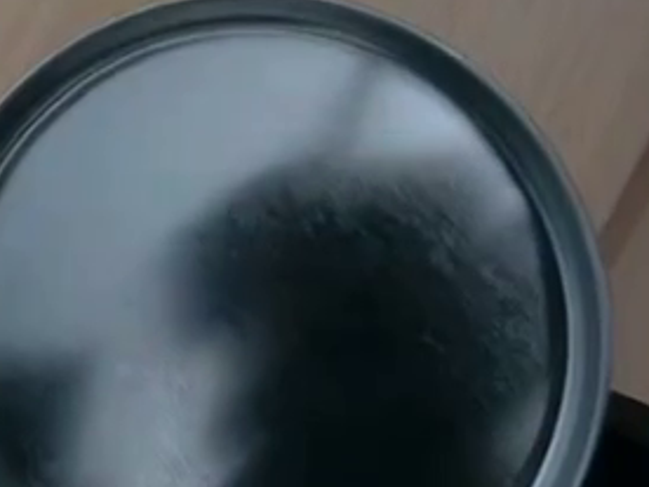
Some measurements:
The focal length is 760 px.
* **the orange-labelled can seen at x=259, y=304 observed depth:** 3.0 in.
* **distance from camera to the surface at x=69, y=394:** 2.9 in.
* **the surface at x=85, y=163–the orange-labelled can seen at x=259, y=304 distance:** 0.9 in.
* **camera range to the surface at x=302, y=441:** 2.9 in.
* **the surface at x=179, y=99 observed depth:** 3.1 in.
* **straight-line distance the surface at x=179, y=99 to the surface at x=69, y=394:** 1.3 in.
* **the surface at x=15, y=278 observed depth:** 2.9 in.
